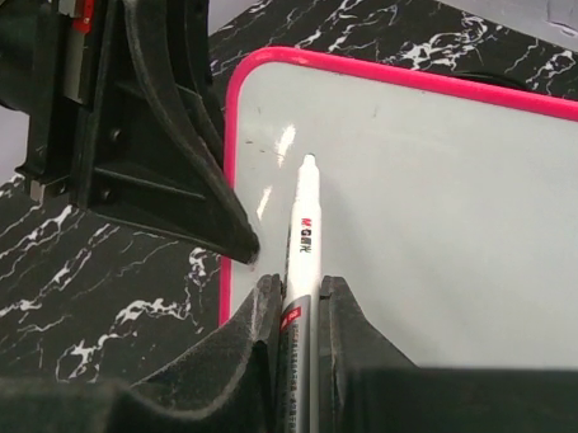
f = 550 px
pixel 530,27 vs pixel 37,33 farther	pixel 530,27
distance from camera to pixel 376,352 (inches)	3.5
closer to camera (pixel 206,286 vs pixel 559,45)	pixel 206,286
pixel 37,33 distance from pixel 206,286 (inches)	11.7
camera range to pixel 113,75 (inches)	8.8
